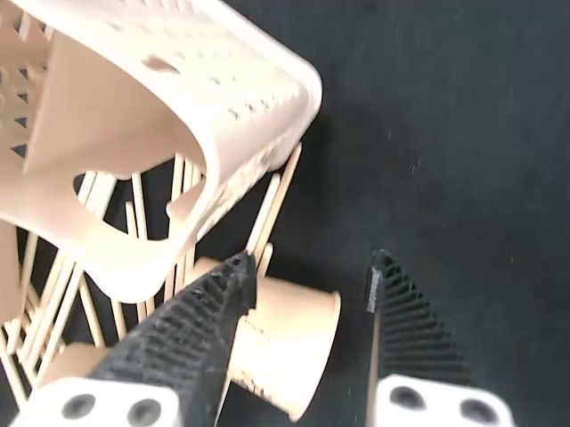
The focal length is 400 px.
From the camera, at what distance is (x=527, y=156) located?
278 mm

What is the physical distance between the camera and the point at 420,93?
27.7 cm

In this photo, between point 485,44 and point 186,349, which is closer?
point 186,349

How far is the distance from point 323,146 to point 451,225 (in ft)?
0.338

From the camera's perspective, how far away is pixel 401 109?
0.277 meters

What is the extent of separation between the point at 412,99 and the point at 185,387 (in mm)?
248

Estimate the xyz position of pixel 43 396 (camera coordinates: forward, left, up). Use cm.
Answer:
(7.5, 4.4, -3.5)

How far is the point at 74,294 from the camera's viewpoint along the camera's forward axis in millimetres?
282

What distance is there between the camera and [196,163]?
0.269 m

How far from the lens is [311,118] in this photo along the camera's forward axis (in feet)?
0.885

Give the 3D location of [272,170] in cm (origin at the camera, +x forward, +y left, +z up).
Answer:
(27.5, 0.5, 2.5)

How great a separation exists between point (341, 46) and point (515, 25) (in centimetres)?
11.9

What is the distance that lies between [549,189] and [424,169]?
0.087m

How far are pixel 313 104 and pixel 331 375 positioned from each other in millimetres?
186

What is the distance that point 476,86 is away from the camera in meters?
0.276

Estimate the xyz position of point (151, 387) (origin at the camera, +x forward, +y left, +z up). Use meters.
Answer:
(0.080, 0.025, -0.035)

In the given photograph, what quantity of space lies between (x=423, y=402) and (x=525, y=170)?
255mm

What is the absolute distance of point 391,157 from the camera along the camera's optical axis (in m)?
0.278

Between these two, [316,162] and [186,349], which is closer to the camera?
[186,349]

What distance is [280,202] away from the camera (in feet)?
0.907

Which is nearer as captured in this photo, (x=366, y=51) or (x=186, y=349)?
(x=186, y=349)
